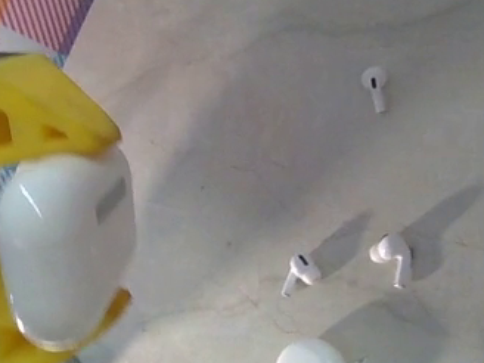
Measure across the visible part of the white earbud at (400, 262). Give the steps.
Physical size ≈ 2.6 cm
Edge pixels: (380, 241), (411, 275)
Size in pixels = √((411 - 380)² + (275 - 241)²) = 46 px
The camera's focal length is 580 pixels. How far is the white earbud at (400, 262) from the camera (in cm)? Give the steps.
Depth = focal length · physical size / size in pixels = 580 · 2.6 / 46 = 32.8 cm
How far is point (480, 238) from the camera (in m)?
0.320
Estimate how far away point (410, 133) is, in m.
0.366
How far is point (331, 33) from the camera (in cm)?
43.4
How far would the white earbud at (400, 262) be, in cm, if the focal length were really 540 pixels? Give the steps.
Depth = focal length · physical size / size in pixels = 540 · 2.6 / 46 = 30.5 cm
